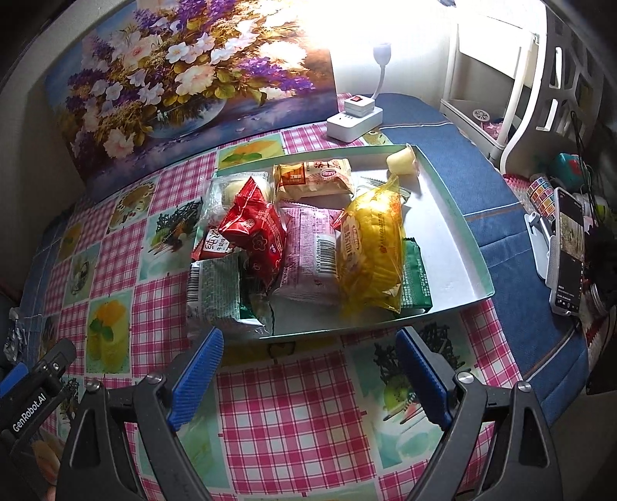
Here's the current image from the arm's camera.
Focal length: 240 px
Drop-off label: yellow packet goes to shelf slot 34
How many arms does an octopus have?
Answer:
An octopus has eight arms.
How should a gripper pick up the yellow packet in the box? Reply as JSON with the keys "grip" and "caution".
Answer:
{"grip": "close gently around the middle of the packet and lift straight up", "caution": "avoid squeezing hard, since the wrapper could tear, and watch for the packets beside it"}
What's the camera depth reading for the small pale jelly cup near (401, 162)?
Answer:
268 mm
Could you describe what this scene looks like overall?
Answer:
A shallow box holding several colourful packets sits on a table with a pink checked, picture-printed cloth. Behind it are a floral picture and a white power adapter, and a phone stands off to the right. Dark gripper parts with blue pads reach in from the bottom of the view.
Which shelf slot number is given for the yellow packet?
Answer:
The yellow packet goes to shelf slot 34.
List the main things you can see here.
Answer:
Box, packets, patterned tablecloth, floral picture, power adapter, phone, gripper
